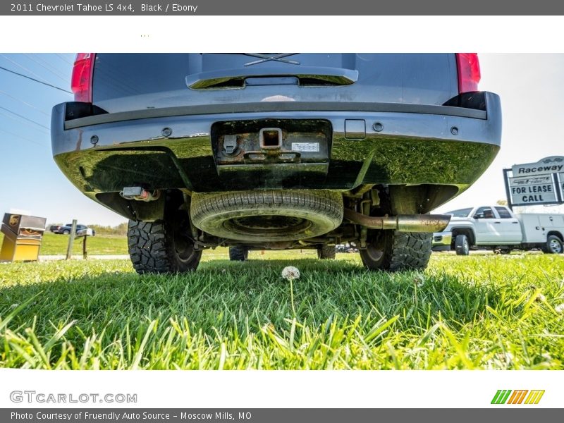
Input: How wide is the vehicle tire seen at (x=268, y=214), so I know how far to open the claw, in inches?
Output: 10.3
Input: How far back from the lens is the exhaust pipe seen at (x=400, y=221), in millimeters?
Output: 1984
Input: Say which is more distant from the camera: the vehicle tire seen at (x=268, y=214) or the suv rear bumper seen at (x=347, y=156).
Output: vehicle tire
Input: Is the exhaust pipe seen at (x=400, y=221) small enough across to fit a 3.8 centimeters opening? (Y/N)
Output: N
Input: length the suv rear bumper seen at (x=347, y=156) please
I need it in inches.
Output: 74.4
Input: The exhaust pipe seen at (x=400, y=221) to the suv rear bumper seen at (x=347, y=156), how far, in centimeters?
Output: 66.6
